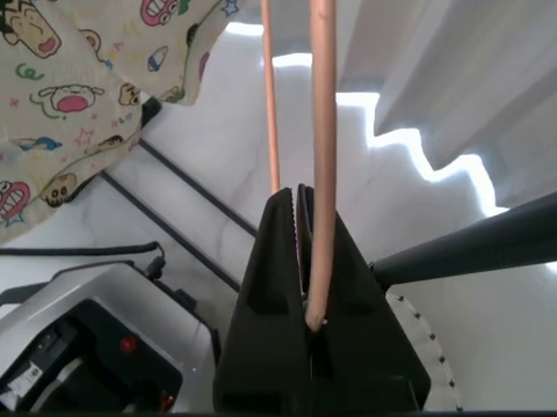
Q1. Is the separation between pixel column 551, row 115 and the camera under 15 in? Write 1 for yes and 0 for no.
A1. 0

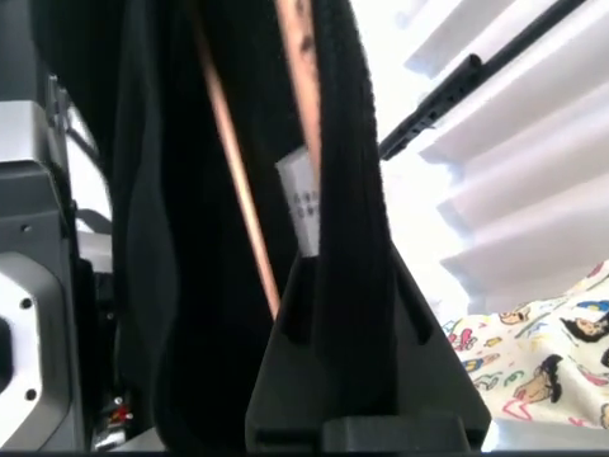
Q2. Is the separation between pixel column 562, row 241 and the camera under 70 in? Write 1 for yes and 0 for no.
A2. 1

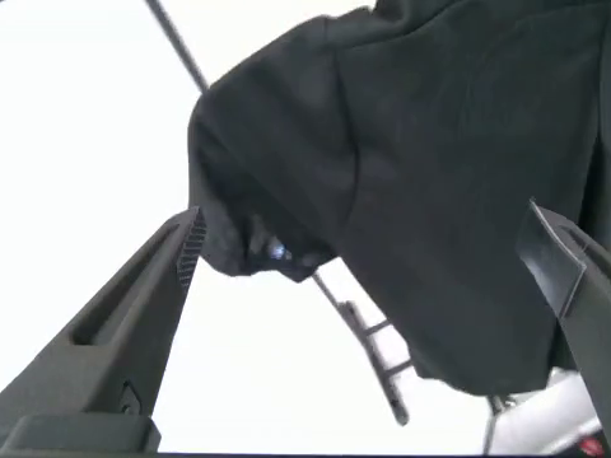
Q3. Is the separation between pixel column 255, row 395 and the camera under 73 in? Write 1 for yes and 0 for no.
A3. 1

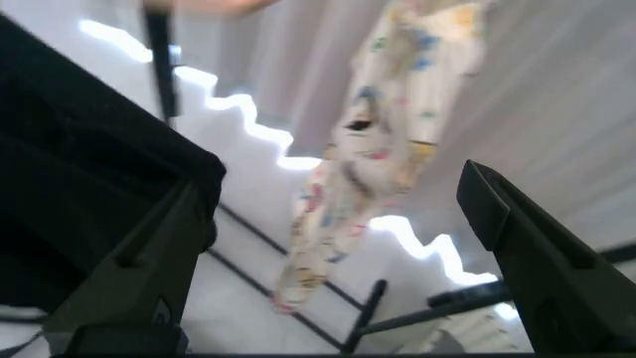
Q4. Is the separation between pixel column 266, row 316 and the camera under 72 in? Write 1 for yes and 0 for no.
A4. 1

